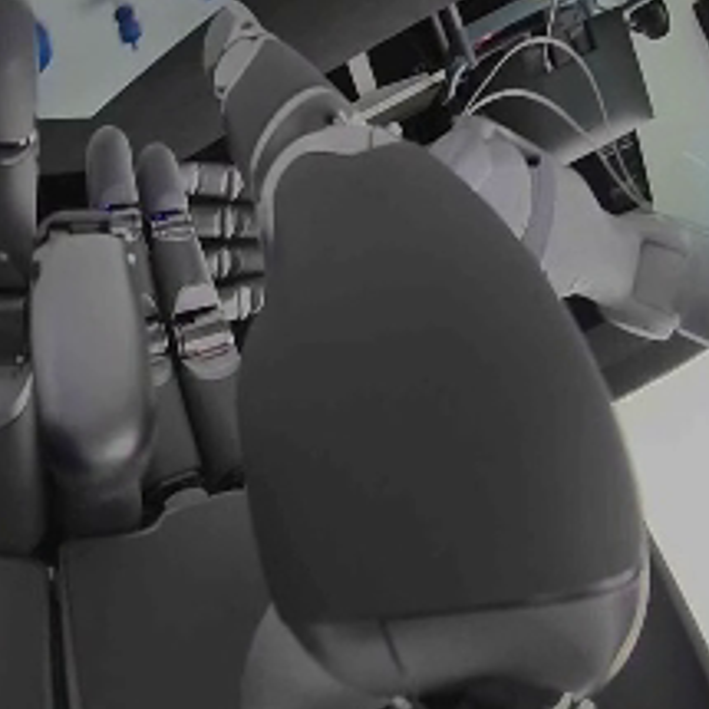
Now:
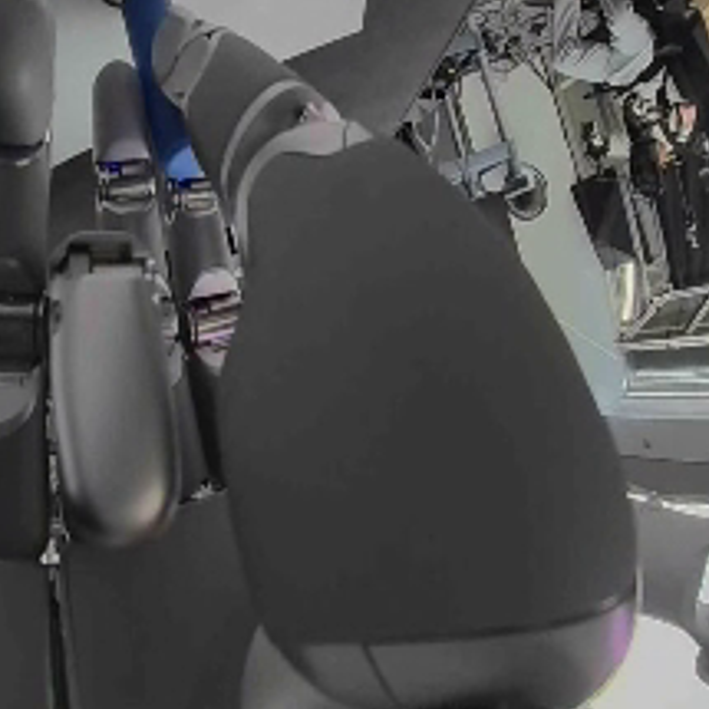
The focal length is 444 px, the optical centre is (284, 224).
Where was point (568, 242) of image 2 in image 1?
[693, 65]
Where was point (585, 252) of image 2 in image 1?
out of view
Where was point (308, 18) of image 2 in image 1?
out of view
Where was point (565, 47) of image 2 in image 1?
out of view
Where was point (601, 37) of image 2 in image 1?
out of view
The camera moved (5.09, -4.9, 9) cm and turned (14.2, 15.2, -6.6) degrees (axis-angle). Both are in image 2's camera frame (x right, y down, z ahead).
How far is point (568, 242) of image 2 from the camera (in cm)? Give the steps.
In image 1: (693, 65)
Lens distortion: too large to triangulate
Depth by eye ~ 287.9 cm
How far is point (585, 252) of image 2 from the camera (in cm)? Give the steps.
In image 1: out of view, so can't triangulate
Depth by eye ~ 287.2 cm
